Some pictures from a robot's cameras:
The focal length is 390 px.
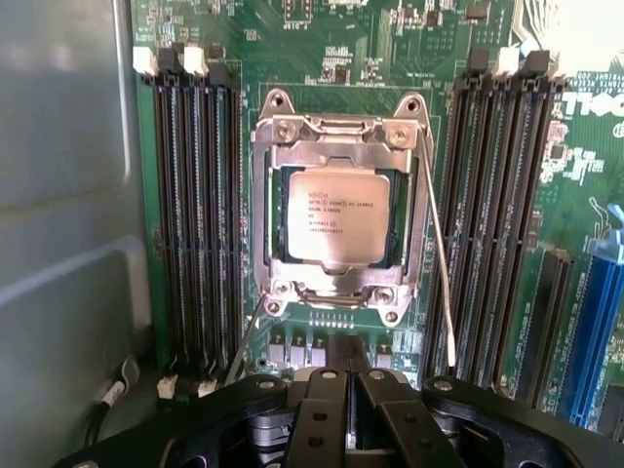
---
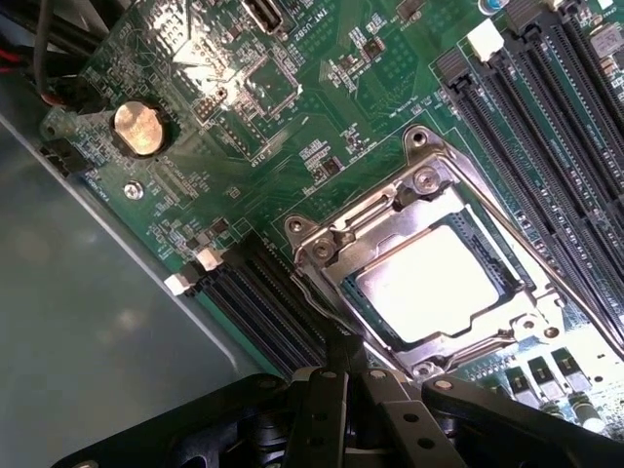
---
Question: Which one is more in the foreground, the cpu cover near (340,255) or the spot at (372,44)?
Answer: The spot at (372,44) is in front.

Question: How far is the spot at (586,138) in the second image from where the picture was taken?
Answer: Roughly 11.6 centimeters from the viewpoint.

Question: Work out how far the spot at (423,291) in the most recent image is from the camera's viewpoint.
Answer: About 14.5 centimeters.

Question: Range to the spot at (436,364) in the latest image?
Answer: Somewhere near 16.0 centimeters.

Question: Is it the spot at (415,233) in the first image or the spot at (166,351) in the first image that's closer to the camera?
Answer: The spot at (415,233) in the first image, I think.

